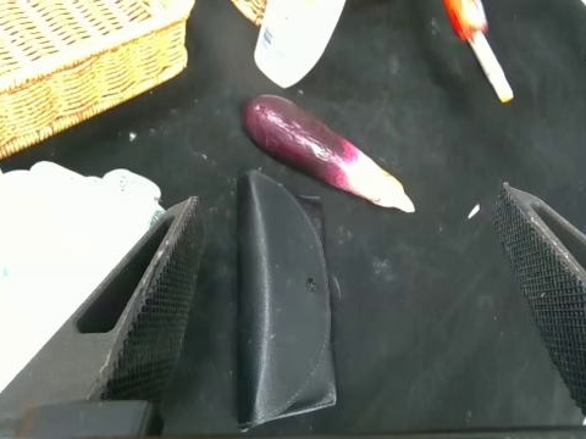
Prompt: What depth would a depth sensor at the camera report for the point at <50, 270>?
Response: roughly 19.6 centimeters

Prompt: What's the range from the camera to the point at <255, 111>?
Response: roughly 32.5 centimeters

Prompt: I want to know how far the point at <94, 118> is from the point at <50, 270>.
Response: roughly 16.2 centimeters

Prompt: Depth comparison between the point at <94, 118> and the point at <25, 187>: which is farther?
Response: the point at <94, 118>

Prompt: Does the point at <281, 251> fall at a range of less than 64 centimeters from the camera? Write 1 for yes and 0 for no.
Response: 1

